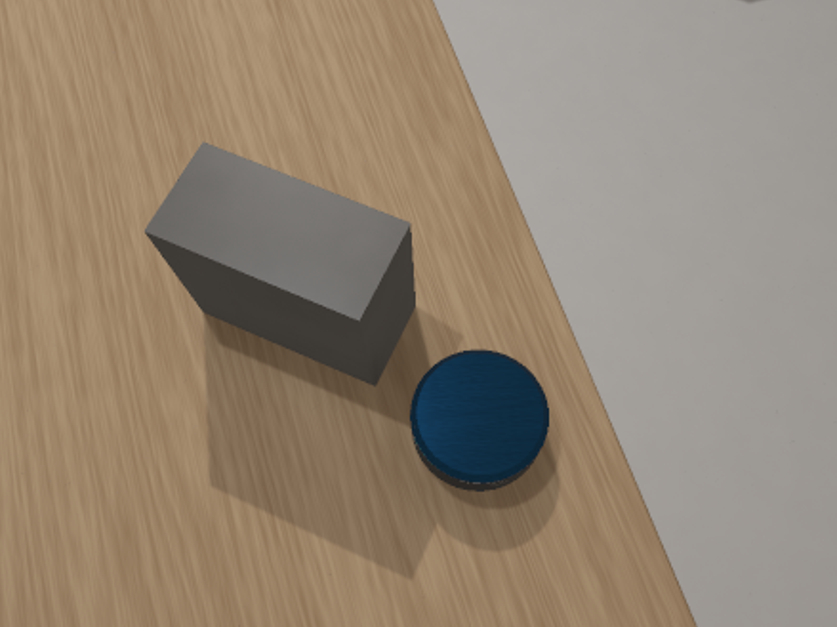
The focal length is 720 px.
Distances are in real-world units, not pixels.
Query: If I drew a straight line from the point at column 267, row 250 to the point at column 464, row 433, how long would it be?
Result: 6.1 in
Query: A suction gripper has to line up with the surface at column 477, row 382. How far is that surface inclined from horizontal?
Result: 0°
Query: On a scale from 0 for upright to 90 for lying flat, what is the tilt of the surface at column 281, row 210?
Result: 90°
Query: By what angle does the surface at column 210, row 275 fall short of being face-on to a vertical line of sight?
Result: 90°
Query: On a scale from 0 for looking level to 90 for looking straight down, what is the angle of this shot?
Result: 65°
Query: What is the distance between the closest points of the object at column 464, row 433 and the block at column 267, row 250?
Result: 1.2 in
